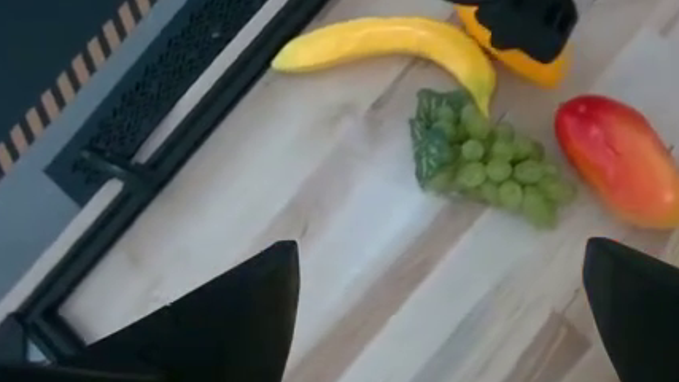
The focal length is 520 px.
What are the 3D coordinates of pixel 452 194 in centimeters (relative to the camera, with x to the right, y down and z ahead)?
(9.5, 0.3, 42.4)

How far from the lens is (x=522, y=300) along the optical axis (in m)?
0.404

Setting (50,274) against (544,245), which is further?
(50,274)

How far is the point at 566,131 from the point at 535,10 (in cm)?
13.1

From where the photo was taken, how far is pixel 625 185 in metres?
0.350

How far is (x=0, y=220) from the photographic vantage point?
1.512 m

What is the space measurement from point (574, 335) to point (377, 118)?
0.786 ft

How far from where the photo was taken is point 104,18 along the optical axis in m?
1.509

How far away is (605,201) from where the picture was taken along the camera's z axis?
370 mm

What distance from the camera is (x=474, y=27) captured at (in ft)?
1.344

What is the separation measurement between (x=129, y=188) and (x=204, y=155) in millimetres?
67

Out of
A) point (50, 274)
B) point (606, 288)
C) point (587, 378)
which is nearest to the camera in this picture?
point (606, 288)

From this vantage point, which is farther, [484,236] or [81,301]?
[81,301]

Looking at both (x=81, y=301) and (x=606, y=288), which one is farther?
(x=81, y=301)

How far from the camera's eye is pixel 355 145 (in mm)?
448

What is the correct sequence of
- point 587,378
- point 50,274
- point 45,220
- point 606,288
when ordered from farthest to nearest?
point 45,220 → point 50,274 → point 587,378 → point 606,288

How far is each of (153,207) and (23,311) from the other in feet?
0.453

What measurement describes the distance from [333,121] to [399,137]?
0.061m

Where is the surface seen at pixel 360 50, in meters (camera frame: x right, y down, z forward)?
(0.018, -0.119, 0.432)

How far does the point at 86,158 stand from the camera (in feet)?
1.502

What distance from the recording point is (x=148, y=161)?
46.9 cm

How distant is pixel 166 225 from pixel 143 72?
1.406ft

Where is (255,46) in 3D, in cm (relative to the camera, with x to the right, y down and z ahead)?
(-7.3, -12.8, 46.3)
